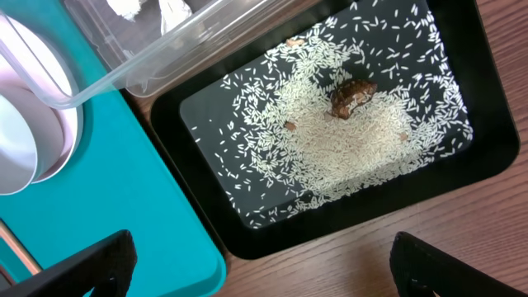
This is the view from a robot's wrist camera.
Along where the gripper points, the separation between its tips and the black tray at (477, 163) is fourteen centimetres.
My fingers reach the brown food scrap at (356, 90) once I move eight centimetres to the right, two centimetres up and sixteen centimetres forward.
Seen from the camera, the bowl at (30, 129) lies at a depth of twenty-five centimetres.
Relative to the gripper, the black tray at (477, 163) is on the right.
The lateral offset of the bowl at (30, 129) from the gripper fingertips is twenty-two centimetres to the left.
